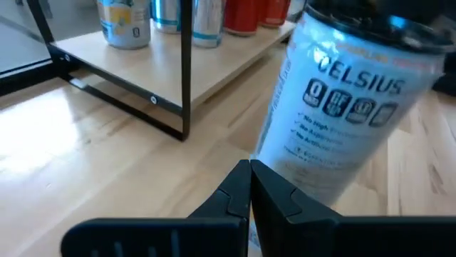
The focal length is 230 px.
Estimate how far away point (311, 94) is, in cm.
9.2
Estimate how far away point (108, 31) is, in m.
0.273
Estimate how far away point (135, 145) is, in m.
0.227
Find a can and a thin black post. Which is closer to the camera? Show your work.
Can: at (124, 13), depth ≈ 26.0 cm
Thin black post: at (186, 81), depth ≈ 19.4 cm
Depths: 19.4 < 26.0
Closer to the camera: thin black post
